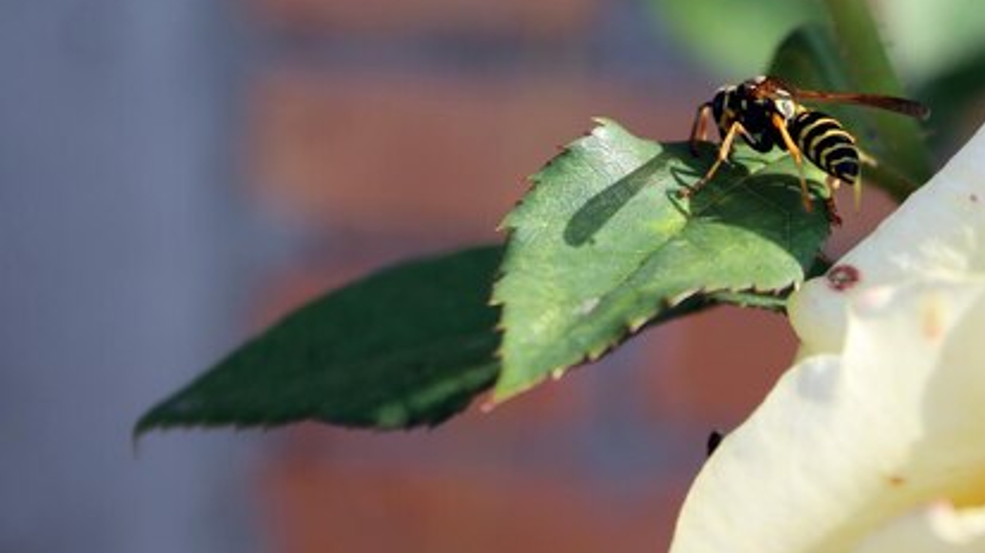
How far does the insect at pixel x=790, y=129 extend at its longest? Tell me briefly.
I'd put the insect at pixel x=790, y=129 at 0.8in.
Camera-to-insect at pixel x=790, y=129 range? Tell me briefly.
Roughly 11.9in from the viewpoint.
